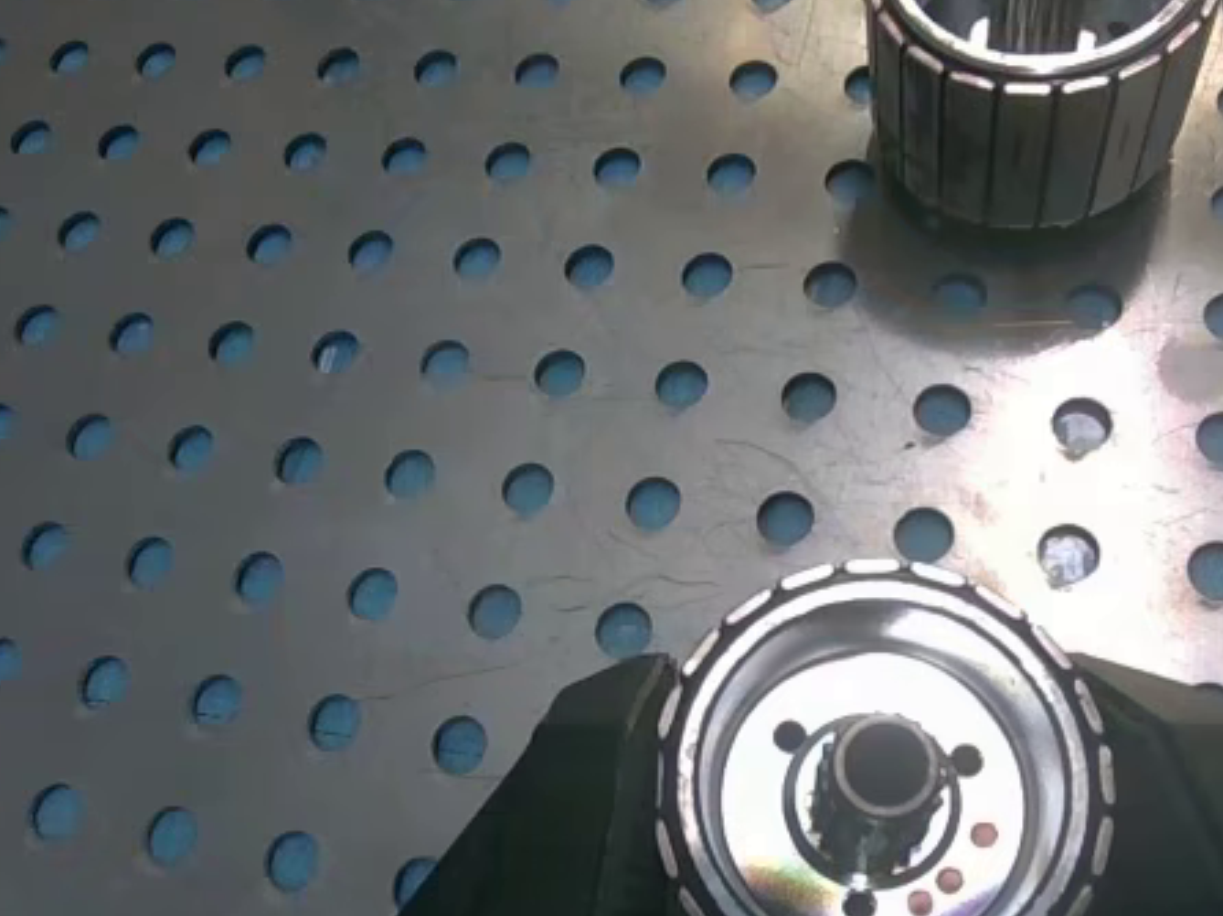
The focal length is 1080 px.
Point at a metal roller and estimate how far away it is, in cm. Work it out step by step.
Location: (1040, 23)
Edge pixels: (876, 80), (1194, 80)
Apparent size = 1194 - 876 = 318 px
True size ~ 3.3 cm
Distance = focal length * true size / apparent size = 1080 * 3.3 / 318 = 11.2 cm
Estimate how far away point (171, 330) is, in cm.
14.3
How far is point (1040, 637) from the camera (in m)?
0.10
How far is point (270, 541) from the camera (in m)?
0.13
